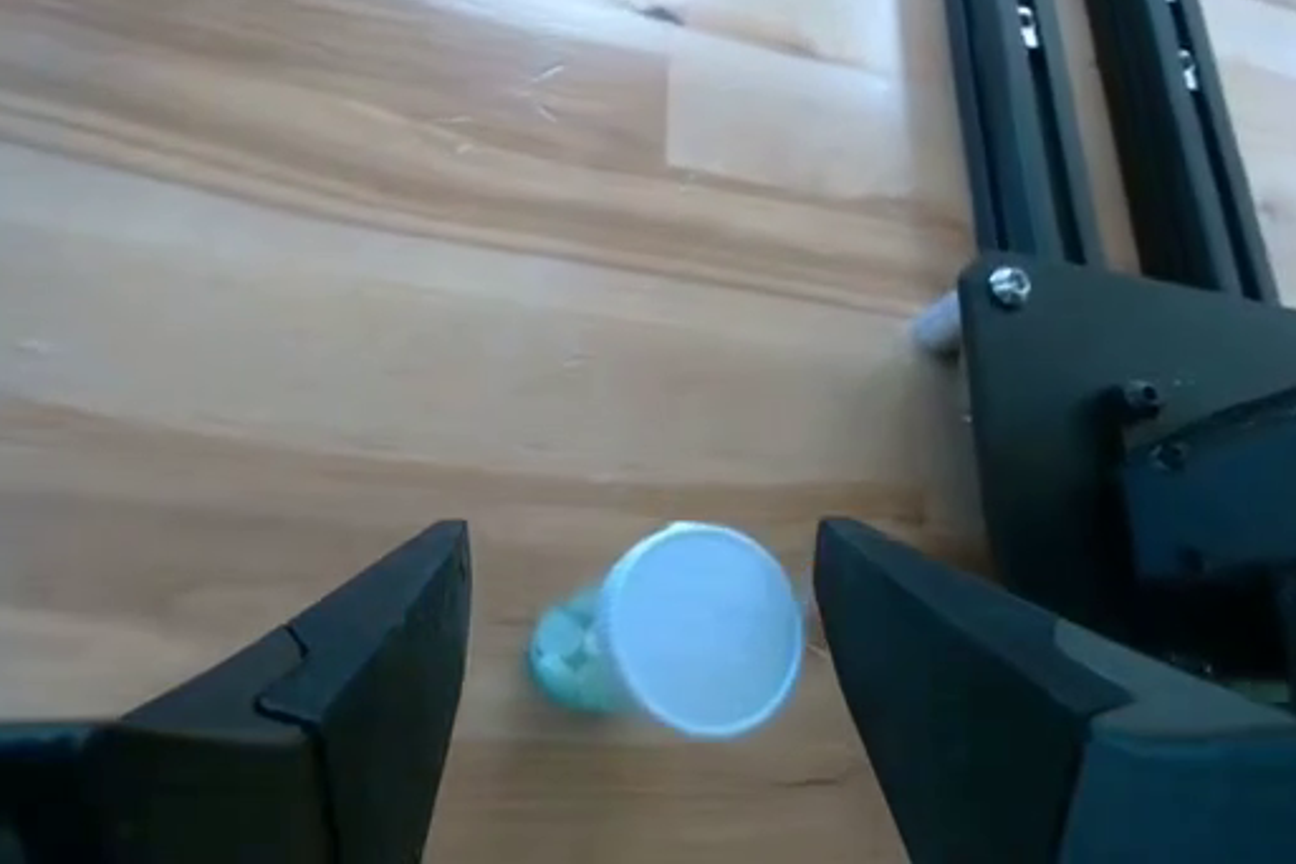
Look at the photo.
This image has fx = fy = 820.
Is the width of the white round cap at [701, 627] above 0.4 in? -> yes
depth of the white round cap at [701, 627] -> 4.1 in
